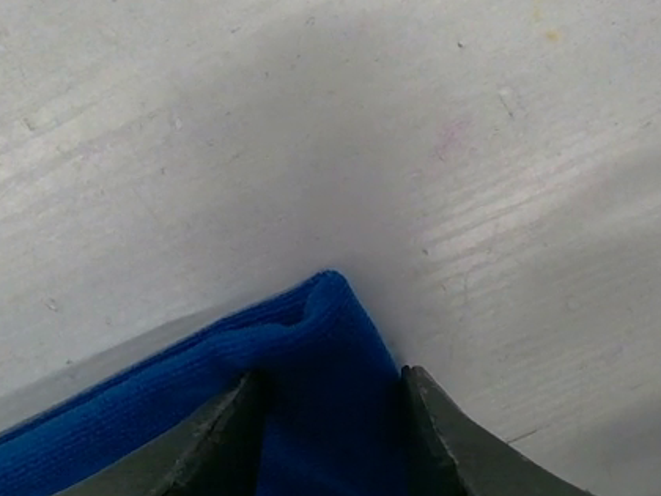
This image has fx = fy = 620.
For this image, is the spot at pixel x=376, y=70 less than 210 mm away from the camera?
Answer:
yes
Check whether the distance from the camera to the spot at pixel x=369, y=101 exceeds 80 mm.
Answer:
yes
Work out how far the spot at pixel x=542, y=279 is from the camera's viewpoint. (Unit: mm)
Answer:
about 149 mm
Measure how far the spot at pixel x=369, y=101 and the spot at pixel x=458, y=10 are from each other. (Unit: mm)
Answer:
about 27 mm
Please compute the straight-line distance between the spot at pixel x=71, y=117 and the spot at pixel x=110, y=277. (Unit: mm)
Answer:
about 37 mm
